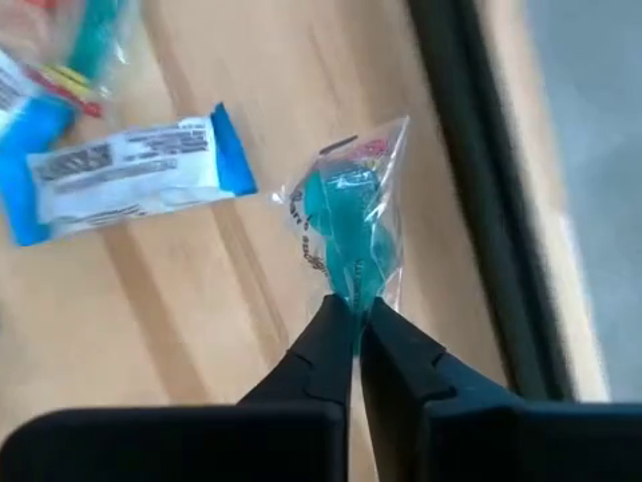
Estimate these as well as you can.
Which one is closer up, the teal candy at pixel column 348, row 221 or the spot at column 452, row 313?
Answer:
the teal candy at pixel column 348, row 221
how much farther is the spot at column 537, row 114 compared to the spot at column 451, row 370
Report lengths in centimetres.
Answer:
10.0 centimetres
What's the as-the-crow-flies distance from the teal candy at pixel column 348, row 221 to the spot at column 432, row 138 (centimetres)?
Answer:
9.1 centimetres
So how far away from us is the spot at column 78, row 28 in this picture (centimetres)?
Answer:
15.1 centimetres
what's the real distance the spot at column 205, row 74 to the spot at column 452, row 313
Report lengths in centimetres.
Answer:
13.8 centimetres
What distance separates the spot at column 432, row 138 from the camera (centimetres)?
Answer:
17.3 centimetres
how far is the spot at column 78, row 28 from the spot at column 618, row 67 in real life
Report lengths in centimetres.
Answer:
21.0 centimetres
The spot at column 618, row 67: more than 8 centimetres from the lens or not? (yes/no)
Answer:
yes
